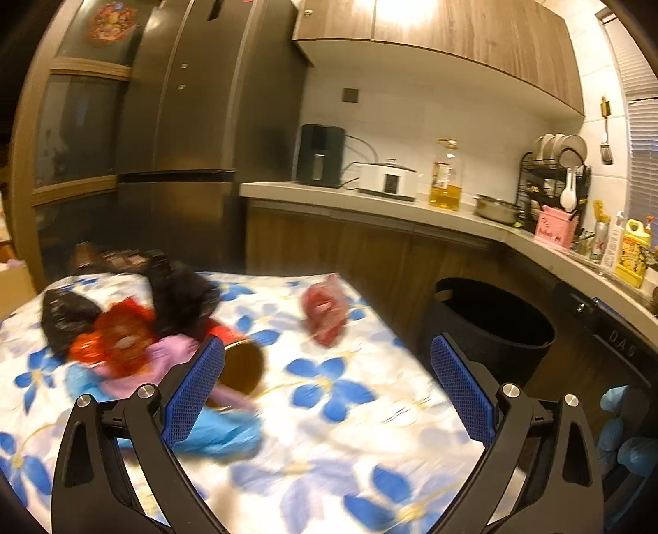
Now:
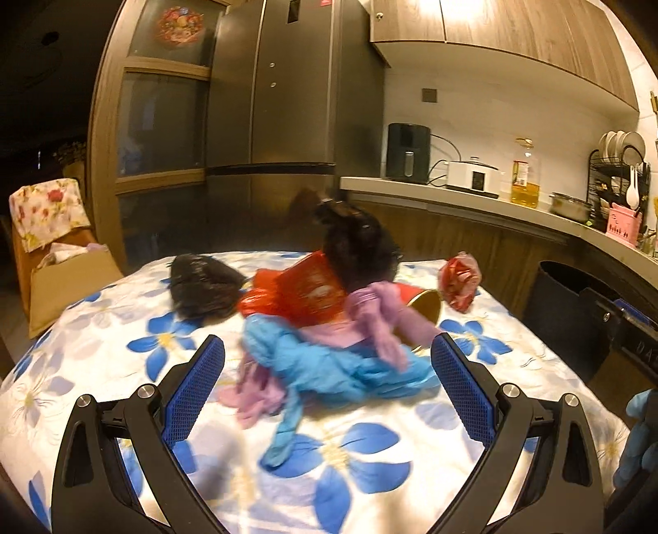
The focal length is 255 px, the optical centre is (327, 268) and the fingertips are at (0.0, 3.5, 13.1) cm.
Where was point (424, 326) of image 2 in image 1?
[219, 388]
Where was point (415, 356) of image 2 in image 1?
[217, 418]
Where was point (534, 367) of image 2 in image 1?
[402, 422]
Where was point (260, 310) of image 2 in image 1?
[84, 358]
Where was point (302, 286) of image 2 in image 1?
[109, 336]
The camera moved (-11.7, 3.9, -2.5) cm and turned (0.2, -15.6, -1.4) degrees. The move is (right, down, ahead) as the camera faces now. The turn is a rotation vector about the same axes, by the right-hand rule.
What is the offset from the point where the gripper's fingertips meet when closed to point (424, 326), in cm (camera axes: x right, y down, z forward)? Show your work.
In image 1: (219, 388)
Lens distortion: too large to triangulate
Estimated depth ≈ 19.8 cm
Right of the camera ≈ 8.1 cm
Down from the camera ≈ 4.8 cm
From the fingertips = (right, down, depth) - fingertips = (8.1, 4.8, 19.8) - (0.0, 3.5, 13.1) = (8.1, 1.3, 6.7) cm
Is that point where the fingertips would close? no
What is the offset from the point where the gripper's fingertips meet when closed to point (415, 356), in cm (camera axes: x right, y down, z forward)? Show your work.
In image 1: (217, 418)
Lens distortion: too large to triangulate
Estimated depth ≈ 18.8 cm
Right of the camera ≈ 7.1 cm
Down from the camera ≈ 7.1 cm
From the fingertips = (right, down, depth) - fingertips = (7.1, 7.1, 18.8) - (0.0, 3.5, 13.1) = (7.1, 3.6, 5.7) cm
Is that point where the fingertips would close? no
